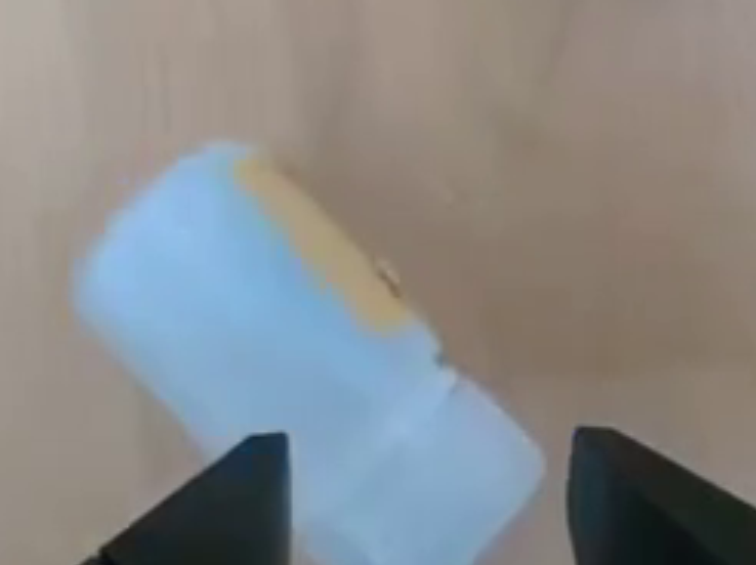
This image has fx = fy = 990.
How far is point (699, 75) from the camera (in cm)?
12.8
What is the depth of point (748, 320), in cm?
12.9
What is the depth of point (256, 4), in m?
0.145
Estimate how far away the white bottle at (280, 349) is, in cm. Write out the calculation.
Real size ≈ 6.0 cm
Edges: (132, 201), (482, 551)
Size in pixels = √((482 − 132)² + (551 − 201)²) = 495 px
Depth = focal length × real size ÷ size in pixels = 990 × 6.0 ÷ 495 = 12.0 cm
